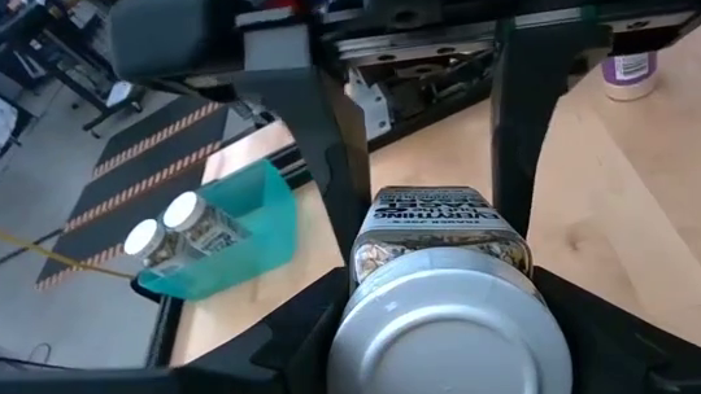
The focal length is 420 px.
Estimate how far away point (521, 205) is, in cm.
12.8
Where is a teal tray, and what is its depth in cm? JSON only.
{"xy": [253, 195], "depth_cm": 55.3}
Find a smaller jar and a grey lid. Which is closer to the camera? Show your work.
Smaller jar: at (204, 224), depth ≈ 45.6 cm
Grey lid: at (449, 368), depth ≈ 7.3 cm
Depths: 7.3 < 45.6
Closer: grey lid
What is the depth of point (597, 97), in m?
0.426
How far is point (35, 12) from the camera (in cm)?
309.6
